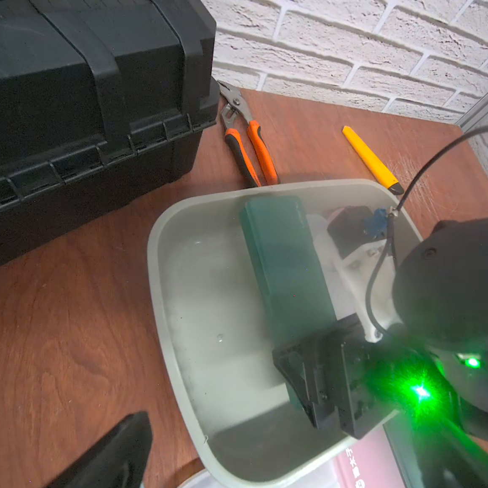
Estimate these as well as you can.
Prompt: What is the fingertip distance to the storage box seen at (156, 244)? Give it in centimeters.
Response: 20.5

